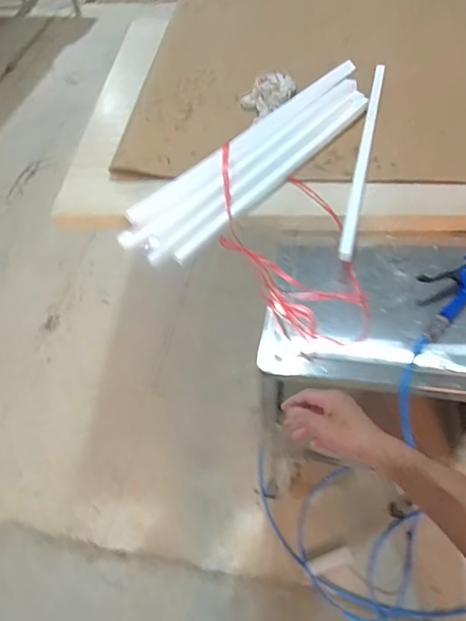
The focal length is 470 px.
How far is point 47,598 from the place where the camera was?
1.33 metres

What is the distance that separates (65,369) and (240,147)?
1182 mm

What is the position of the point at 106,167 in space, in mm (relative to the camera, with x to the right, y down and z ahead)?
(-269, -306, 1009)

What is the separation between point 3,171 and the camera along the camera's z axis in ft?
8.26

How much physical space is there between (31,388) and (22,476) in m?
0.32

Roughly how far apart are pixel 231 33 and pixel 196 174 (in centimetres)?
66.0

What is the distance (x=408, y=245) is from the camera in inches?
35.68

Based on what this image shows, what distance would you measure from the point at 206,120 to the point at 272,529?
1130 mm

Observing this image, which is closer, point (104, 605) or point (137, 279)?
point (104, 605)

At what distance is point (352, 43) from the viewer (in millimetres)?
1288

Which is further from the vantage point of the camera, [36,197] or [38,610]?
[36,197]

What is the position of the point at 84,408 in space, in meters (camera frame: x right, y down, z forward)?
(-0.534, 0.353, 1.698)

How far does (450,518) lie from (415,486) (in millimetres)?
44

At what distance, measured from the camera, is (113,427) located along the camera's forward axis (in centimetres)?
160.8

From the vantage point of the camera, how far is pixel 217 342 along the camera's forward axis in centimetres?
164.2

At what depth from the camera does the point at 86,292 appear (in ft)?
6.35

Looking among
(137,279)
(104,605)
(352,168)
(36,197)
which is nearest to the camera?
(352,168)

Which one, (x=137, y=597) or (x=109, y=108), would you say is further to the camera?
(x=137, y=597)

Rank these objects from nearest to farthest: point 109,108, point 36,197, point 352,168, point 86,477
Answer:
point 352,168 < point 109,108 < point 86,477 < point 36,197

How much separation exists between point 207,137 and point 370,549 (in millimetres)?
1190

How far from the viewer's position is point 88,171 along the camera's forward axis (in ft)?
3.29

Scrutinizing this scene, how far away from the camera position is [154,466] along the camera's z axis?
153.0 cm

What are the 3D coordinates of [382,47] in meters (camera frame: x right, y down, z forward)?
(0.396, -0.696, 1.252)
